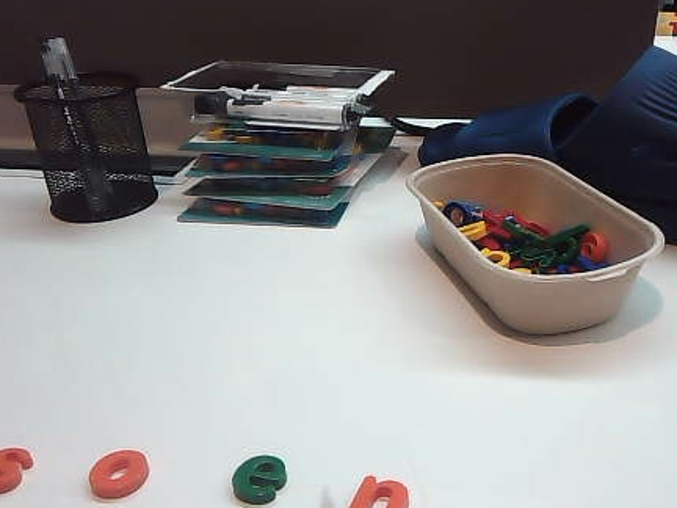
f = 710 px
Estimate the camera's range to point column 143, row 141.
Maybe 23.8 inches.
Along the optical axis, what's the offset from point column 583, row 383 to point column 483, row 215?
My estimate is 5.6 inches.
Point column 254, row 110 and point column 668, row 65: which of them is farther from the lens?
Point column 254, row 110 is further.
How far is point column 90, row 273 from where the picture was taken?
I'd say 20.1 inches.
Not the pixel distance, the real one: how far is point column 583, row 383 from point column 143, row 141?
16.1 inches
